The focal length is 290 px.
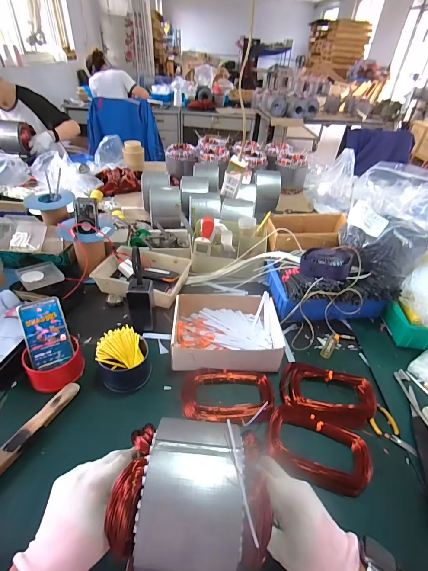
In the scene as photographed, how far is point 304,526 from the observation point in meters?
0.325

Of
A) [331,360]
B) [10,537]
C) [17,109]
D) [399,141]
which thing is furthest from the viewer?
[399,141]

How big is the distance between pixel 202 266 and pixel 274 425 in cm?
49.7

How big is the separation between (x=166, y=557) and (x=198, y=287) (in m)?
0.667

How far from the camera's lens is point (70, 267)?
916mm

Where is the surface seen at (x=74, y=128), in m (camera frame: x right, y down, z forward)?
(-0.812, -0.913, 1.713)

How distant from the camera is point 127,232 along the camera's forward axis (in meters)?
1.036

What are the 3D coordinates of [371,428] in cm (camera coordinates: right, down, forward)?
(30.6, 27.9, 57.4)

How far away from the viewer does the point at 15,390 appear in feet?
1.969

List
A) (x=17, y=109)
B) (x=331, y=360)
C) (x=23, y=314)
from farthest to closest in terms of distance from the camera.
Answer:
(x=17, y=109) → (x=331, y=360) → (x=23, y=314)

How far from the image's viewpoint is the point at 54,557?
0.293 meters

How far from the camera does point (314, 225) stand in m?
1.011

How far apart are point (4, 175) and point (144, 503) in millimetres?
1472

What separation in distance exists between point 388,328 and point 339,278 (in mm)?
214

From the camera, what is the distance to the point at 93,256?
888 mm

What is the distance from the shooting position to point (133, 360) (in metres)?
0.615

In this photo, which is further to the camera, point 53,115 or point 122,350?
point 53,115

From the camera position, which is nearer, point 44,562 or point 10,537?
point 44,562

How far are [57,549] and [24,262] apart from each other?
77.7cm

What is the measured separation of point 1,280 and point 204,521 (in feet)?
2.783

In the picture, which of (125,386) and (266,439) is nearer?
(266,439)

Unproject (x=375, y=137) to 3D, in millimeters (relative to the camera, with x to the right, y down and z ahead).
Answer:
(1184, -1083, 2157)

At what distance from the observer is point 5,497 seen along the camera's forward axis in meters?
0.461
